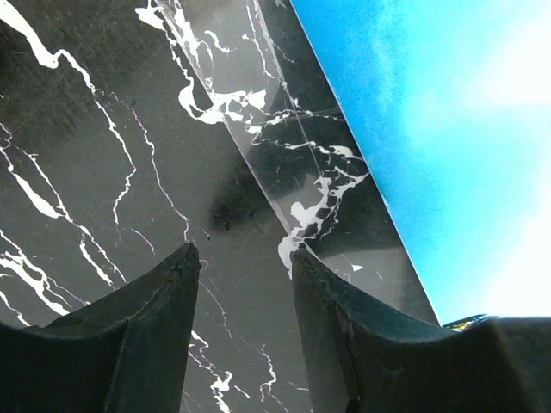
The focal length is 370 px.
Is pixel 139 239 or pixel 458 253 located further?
pixel 139 239

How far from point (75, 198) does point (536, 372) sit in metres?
0.173

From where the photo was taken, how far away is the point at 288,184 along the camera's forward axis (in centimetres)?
13.6

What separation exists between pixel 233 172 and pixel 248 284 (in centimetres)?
5.5

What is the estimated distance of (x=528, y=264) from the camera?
0.132 metres

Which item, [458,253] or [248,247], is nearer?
[458,253]

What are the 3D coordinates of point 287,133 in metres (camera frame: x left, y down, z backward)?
(-0.004, -0.024, -0.126)

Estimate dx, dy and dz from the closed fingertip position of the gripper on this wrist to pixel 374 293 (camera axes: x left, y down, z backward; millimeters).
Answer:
(-52, 16, -4)

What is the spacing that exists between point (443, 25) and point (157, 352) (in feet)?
0.357

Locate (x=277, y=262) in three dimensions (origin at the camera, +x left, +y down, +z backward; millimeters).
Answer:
(-1, 23, -155)

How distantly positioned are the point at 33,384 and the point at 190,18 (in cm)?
10.7

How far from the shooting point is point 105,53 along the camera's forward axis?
12.5 centimetres

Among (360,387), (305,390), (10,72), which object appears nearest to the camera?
(360,387)

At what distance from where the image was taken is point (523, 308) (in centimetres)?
14.1

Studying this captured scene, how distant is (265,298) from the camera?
16.7cm

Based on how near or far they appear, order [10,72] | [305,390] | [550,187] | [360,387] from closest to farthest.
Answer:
[360,387], [550,187], [10,72], [305,390]

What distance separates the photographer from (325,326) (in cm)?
8.9

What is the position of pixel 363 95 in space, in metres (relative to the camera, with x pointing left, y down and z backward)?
(-0.026, -0.033, -0.113)

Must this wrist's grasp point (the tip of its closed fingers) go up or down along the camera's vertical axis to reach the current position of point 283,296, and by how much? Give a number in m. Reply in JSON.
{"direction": "down", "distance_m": 0.020}

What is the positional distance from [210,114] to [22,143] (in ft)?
0.295

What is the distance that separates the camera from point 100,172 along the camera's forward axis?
15.2 cm

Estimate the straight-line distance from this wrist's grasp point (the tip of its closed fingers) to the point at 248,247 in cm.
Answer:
0.6

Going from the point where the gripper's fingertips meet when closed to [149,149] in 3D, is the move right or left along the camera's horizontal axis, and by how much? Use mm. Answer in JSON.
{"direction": "left", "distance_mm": 36}

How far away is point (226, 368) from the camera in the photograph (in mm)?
200

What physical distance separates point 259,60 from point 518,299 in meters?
0.124

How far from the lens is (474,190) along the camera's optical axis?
0.395 feet
